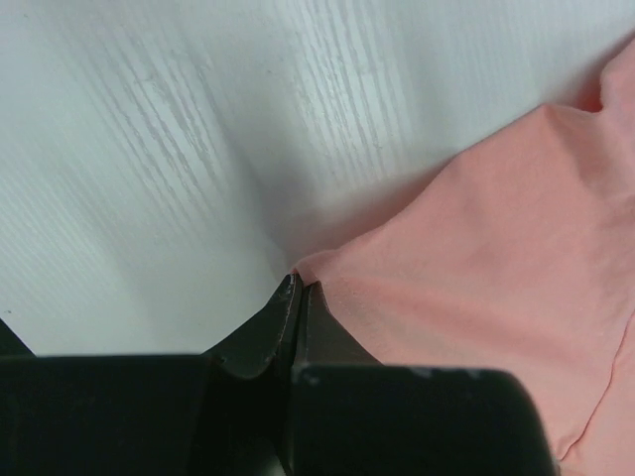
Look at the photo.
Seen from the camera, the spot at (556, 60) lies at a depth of 141 mm.
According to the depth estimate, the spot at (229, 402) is 44 mm from the camera.
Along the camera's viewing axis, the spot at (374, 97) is 139 mm out.
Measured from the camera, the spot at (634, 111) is 147 mm away.
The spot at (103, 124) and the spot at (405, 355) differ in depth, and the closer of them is the spot at (103, 124).
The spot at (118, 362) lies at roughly 33 mm from the camera.
